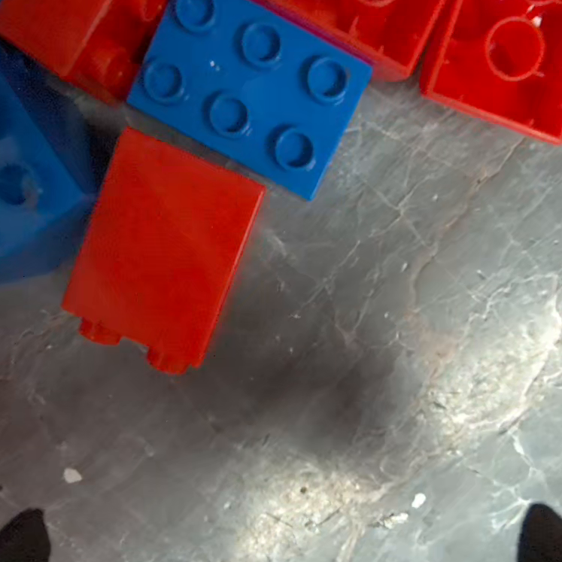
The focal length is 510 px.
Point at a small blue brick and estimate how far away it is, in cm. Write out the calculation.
Position in the image: (245, 83)
Opposite edges: (156, 34), (343, 133)
Apparent size = sqrt((343 - 156)**2 + (133 - 34)**2) = 212 px
True size ~ 4.6 cm
Depth = focal length * true size / apparent size = 510 * 4.6 / 212 = 11.1 cm
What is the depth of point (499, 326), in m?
0.136
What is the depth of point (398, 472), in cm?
13.8
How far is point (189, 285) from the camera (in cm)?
10.5
